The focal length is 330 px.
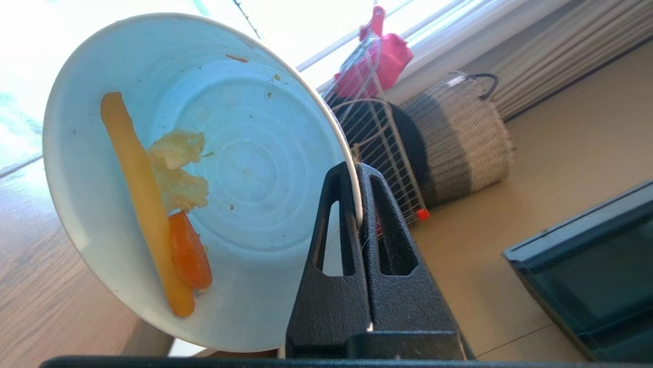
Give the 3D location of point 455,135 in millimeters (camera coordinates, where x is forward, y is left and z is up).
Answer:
(1018, -397, 157)

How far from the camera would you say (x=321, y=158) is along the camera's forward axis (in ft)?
0.488

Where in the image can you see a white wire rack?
(377, 148)

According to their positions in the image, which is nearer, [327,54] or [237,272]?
[237,272]

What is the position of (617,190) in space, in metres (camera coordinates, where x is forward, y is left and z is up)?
(0.853, -0.757, -0.011)

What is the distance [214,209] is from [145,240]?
0.036m

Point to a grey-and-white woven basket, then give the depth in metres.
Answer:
[459,138], 1.016 metres

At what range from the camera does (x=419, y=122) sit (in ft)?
3.453

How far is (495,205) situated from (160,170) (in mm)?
1057

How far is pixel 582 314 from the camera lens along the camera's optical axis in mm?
602

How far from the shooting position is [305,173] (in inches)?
6.24

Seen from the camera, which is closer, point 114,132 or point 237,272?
point 114,132

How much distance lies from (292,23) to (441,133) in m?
0.767

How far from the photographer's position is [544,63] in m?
1.169

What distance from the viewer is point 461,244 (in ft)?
3.225

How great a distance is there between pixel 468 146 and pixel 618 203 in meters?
0.391

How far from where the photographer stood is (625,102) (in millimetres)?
1044

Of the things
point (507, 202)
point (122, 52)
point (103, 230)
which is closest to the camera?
point (122, 52)

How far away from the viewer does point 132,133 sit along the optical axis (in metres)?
0.145
